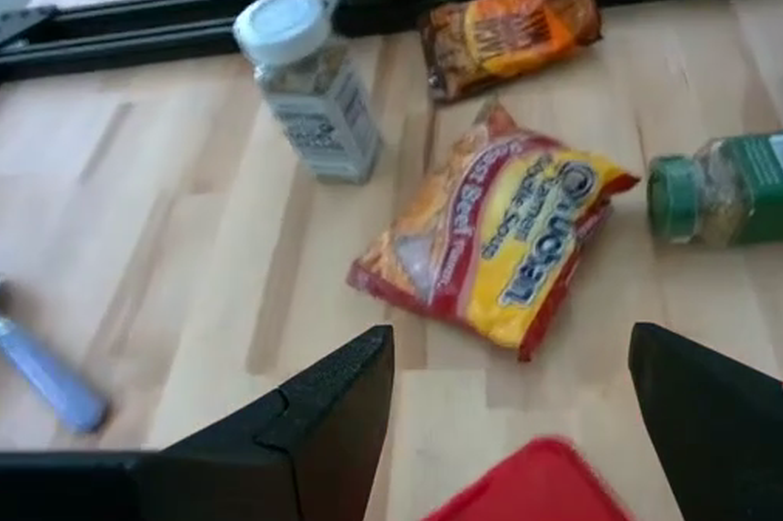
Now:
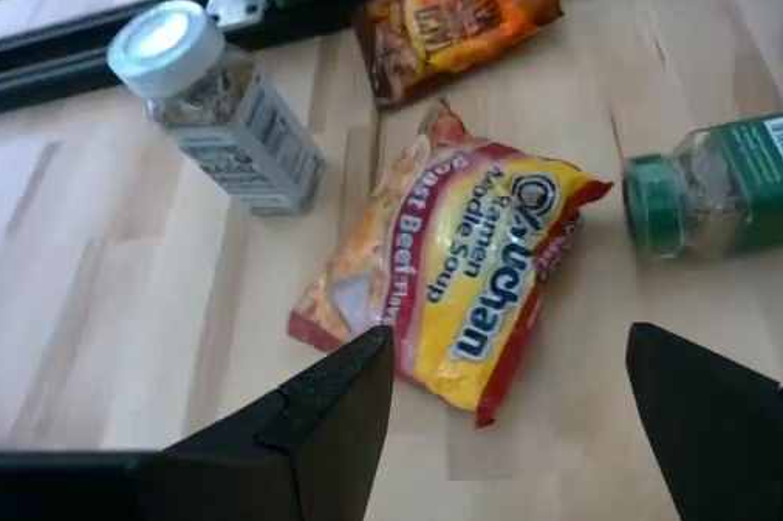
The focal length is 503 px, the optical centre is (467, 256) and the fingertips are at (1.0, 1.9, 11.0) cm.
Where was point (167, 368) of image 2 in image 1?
[235, 306]
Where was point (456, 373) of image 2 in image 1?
[505, 315]
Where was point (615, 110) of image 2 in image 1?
[641, 118]
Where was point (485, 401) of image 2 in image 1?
[526, 340]
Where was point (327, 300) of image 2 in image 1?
[390, 253]
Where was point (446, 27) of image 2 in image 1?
[499, 38]
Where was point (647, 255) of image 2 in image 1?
[666, 237]
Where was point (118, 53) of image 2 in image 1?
[245, 24]
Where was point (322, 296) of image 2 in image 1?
[386, 249]
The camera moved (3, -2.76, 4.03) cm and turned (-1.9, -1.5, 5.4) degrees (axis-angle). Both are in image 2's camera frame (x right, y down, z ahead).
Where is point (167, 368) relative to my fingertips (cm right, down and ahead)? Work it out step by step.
Match in image 1: (235, 306)
Lens distortion: small
Without the rotation = (235, 306) rotated by (1.9, 1.5, -5.4) degrees = (256, 309)
Shift in x = 256 − 167 = 89 px
Pixels from centre = 256 − 467 = -211 px
Depth = (focal length × move right − pixels from centre × move ahead) ÷ shift = (503 × 3 − (-211) × 4.03) ÷ 89 = (1509 − (-850.33)) ÷ 89 = 2359.33 ÷ 89 = 26.5 cm
Right of the camera = (x − centre x) × depth ÷ focal length = (167 − 467) × 26.5 ÷ 503 = -15.8 cm
Down from the camera = (y − centre y) × depth ÷ focal length = (368 − 256) × 26.5 ÷ 503 = 5.9 cm
Offset = (right, down, depth) − fingertips = (-15.8, 5.9, 26.5) − (1.0, 1.9, 11.0) = (-16.8, 4.0, 15.5) cm
Is that point where the fingertips would close? no
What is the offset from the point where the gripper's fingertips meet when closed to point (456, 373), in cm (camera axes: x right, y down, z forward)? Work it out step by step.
Match in image 1: (505, 315)
Lens distortion: small
Without the rotation = (505, 315) rotated by (1.9, 1.5, -5.4) degrees = (523, 294)
Shift in y = 294 − 373 = -79 px
Pixels from centre = 294 − 256 = 38 px
Depth = (focal length × move down − pixels from centre × move ahead) ÷ shift = (503 × (-2.76) − 38 × 4.03) ÷ (-79) = (-1388.28 − 153.14) ÷ (-79) = -1541.42 ÷ (-79) = 19.5 cm
Right of the camera = (x − centre x) × depth ÷ focal length = (456 − 467) × 19.5 ÷ 503 = -0.4 cm
Down from the camera = (y − centre y) × depth ÷ focal length = (373 − 256) × 19.5 ÷ 503 = 4.5 cm
Offset = (right, down, depth) − fingertips = (-0.4, 4.5, 19.5) − (1.0, 1.9, 11.0) = (-1.4, 2.6, 8.5) cm
Is that point where the fingertips would close? no
